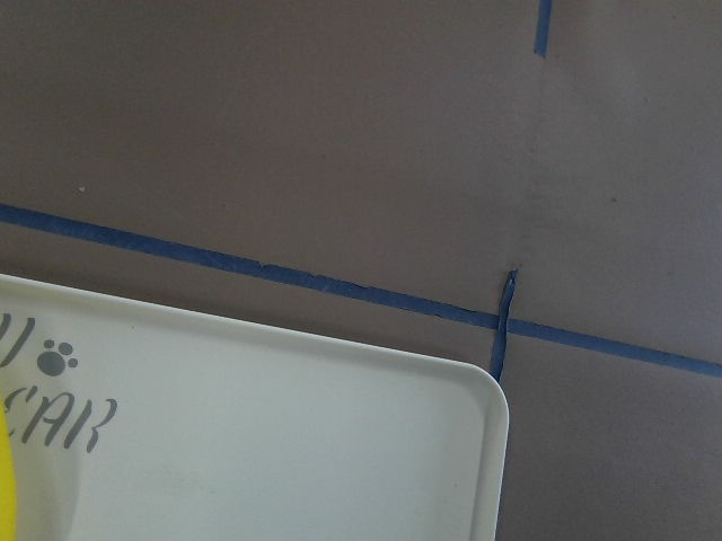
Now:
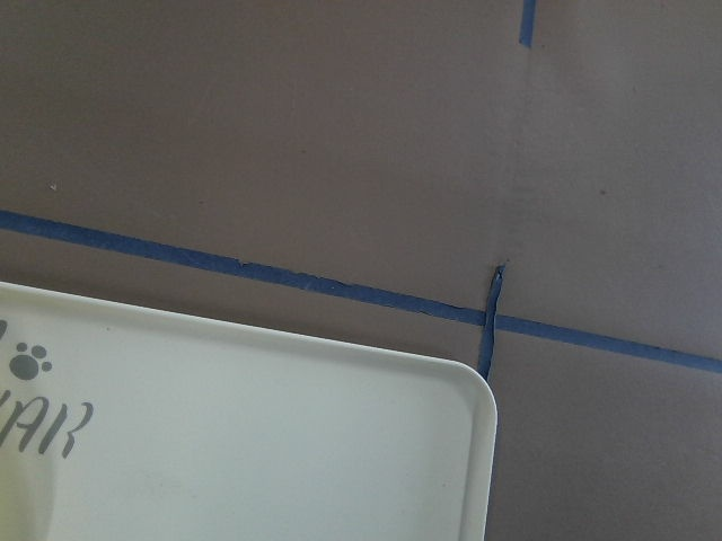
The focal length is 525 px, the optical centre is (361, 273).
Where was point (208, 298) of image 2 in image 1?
[229, 298]
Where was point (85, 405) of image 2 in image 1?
[109, 401]
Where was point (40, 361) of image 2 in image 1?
[66, 357]
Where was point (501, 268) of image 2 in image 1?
[514, 273]
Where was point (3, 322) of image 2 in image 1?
[31, 320]
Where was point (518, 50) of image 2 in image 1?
[533, 59]
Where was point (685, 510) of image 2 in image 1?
[691, 513]
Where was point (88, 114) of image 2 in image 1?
[115, 118]
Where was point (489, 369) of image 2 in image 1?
[501, 371]
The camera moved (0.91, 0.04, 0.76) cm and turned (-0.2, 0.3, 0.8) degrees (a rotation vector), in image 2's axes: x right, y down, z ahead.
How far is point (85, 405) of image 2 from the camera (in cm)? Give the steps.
Same point in image 1: (109, 401)
Lens distortion: small
Without the rotation = (109, 401) rotated by (0.2, -0.3, -0.8) degrees = (108, 403)
Parallax in x = 108 - 85 = 23 px
Pixels from centre = 108 - 361 = -253 px
Depth = (focal length · move right - pixels from centre · move ahead) / parallax = (525 · 0.91 - (-253) · 0.76) / 23 = (477.75 - (-192.28)) / 23 = 670.03 / 23 = 29.1 cm
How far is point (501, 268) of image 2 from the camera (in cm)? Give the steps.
Same point in image 1: (514, 273)
Lens distortion: small
Without the rotation = (514, 273) rotated by (0.2, -0.3, -0.8) degrees = (511, 269)
Parallax in x = 511 - 501 = 10 px
Pixels from centre = 511 - 361 = 150 px
Depth = (focal length · move right - pixels from centre · move ahead) / parallax = (525 · 0.91 - 150 · 0.76) / 10 = (477.75 - 114) / 10 = 363.75 / 10 = 36.4 cm
